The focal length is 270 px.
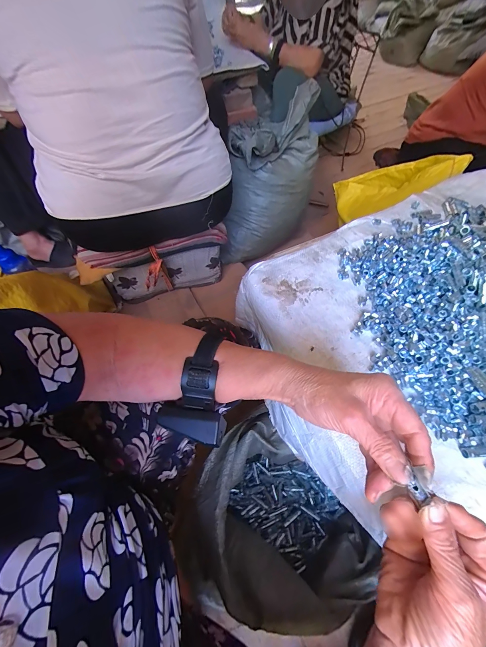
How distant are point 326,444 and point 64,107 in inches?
27.67

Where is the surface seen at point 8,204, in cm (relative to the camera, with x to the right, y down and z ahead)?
(-73.3, -37.4, 84.2)

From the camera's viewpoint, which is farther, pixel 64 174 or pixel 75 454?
pixel 64 174

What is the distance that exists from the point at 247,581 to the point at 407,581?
33.1 centimetres

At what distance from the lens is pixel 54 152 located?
0.515 metres

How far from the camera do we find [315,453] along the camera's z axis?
1.239 ft

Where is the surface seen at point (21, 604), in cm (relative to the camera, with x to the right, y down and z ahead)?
(-14.8, 18.8, 18.0)

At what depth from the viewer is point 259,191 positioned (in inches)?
35.13

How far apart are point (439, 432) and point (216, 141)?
0.706 meters

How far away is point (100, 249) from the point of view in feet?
2.293

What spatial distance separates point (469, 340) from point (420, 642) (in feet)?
1.043

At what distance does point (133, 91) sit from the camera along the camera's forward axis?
485 mm

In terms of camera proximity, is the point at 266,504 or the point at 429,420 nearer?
the point at 429,420

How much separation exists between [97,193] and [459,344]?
67.8cm

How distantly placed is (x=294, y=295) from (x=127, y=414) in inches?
11.42

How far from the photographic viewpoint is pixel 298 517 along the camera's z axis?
53.3cm

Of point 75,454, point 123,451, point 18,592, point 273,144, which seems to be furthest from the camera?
point 273,144

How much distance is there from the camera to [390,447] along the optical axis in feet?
0.708

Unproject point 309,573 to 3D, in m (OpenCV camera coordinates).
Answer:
(0.125, 0.470, 0.507)

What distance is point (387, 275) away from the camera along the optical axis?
0.428m

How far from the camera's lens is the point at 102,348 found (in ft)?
0.906

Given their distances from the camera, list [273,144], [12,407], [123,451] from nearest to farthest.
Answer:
1. [12,407]
2. [123,451]
3. [273,144]
